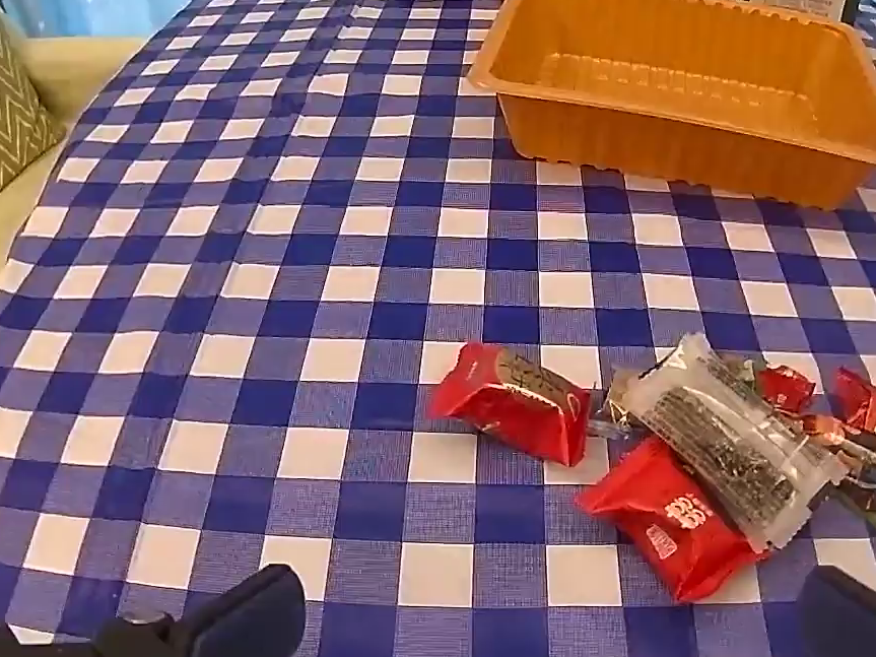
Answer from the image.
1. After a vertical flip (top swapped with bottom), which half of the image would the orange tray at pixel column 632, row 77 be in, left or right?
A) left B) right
B
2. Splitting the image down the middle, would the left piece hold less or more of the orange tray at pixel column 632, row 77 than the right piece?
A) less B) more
A
